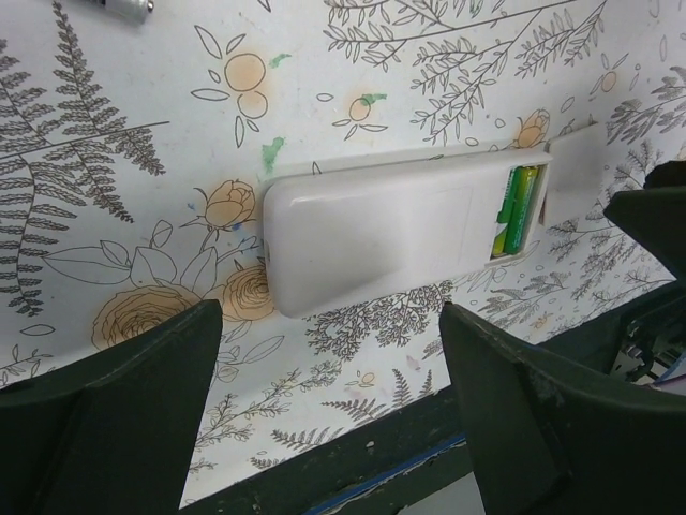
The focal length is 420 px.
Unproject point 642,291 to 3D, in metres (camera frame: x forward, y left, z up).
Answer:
(0.315, -0.233, -0.023)

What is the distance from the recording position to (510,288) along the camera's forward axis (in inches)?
9.53

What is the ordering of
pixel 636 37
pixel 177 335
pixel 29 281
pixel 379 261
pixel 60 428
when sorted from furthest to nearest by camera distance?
pixel 636 37 → pixel 379 261 → pixel 29 281 → pixel 177 335 → pixel 60 428

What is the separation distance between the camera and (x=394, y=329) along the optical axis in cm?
21.7

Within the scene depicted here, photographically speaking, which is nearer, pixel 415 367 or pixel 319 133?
pixel 319 133

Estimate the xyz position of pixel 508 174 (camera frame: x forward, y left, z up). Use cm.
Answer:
(17.6, -7.3, 3.7)

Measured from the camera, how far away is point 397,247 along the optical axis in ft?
0.55

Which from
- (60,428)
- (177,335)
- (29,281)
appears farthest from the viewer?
(29,281)

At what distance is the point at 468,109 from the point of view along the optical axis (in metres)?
0.17

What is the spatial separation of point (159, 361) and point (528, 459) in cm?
8.3

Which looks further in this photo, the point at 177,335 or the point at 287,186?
the point at 287,186

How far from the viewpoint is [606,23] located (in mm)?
179

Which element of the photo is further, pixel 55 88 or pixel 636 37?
pixel 636 37

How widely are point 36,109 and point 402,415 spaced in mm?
238

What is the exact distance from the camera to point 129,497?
0.280 feet

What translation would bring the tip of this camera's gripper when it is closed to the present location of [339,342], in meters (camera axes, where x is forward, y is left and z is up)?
(0.055, -0.004, -0.021)

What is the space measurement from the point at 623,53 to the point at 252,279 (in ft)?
0.65

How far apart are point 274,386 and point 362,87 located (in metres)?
0.14

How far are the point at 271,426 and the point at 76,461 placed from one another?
155 millimetres

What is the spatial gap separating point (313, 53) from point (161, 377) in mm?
107

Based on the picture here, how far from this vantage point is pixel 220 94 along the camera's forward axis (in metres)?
0.13

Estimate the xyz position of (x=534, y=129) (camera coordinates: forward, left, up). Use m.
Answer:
(0.191, -0.091, 0.060)

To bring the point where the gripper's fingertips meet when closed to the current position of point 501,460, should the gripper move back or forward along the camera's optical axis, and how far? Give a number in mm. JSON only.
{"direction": "back", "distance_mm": 53}

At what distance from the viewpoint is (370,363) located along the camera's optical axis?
0.726ft

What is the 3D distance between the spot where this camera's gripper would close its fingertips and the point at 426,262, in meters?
0.05

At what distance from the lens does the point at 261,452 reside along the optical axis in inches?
8.61

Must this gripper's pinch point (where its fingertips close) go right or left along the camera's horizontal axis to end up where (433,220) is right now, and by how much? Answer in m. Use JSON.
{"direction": "right", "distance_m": 0.041}
